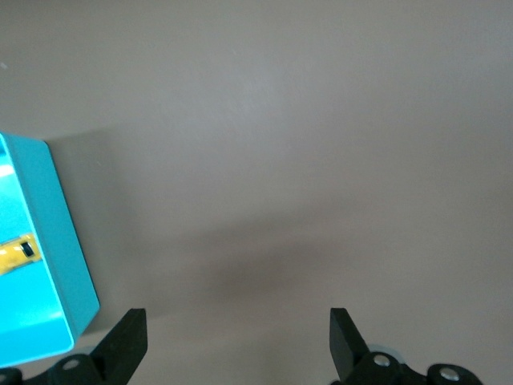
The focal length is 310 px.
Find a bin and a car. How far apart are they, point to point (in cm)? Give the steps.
Bin: at (60, 249), depth ≈ 46.1 cm
Car: at (14, 257), depth ≈ 48.0 cm
Difference in the image plane ≈ 8.6 cm
Depth difference = 48.0 − 46.1 = 1.9 cm
Distance = √(difference in the image plane² + depth difference²) = √(8.6² + 1.9²) = 8.8 cm
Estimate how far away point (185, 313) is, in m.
0.550
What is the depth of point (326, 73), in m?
0.499
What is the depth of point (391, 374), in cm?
9.7
